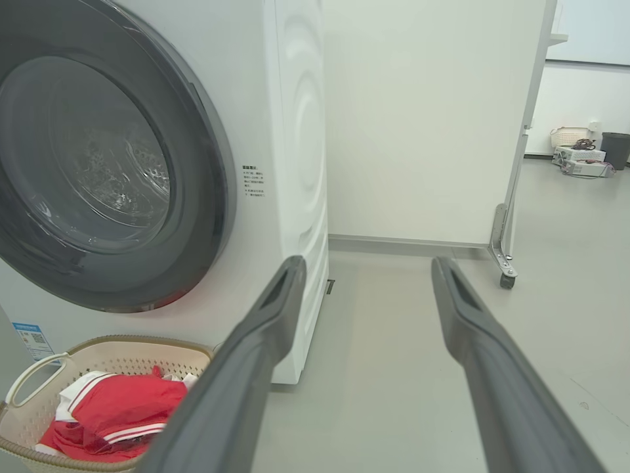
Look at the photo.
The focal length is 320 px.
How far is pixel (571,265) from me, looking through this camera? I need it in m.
Somewhere near 1.062 m.
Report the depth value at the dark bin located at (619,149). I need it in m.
It's 2.615 m away.
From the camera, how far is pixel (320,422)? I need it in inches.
That's 23.6 in.
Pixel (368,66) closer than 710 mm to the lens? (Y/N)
N
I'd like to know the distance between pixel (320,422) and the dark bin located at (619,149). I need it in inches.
141.9 in
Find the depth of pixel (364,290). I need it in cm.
101.4 cm or so.
